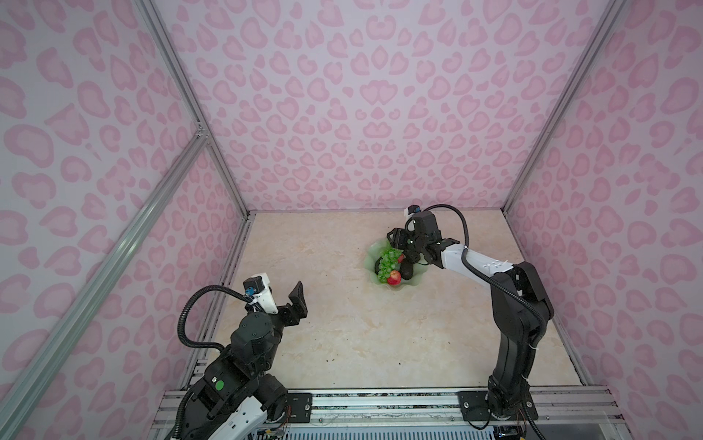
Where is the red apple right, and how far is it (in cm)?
(395, 278), 96.1 cm
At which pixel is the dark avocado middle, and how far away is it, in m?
(406, 270), 0.968 m
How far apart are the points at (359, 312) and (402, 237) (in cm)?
29.8
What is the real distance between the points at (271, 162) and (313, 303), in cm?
56.7
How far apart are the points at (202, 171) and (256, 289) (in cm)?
63.8
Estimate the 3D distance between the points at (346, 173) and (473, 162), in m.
0.51
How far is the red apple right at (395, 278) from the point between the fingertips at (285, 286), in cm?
41.0
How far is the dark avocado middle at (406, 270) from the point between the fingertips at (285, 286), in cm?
44.5
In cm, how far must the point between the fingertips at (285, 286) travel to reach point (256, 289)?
14.2
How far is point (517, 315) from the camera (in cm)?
51.4
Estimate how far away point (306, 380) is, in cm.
80.8
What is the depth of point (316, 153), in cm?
105.2
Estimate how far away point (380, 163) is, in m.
1.09
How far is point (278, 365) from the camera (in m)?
0.82
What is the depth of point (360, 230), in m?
1.17
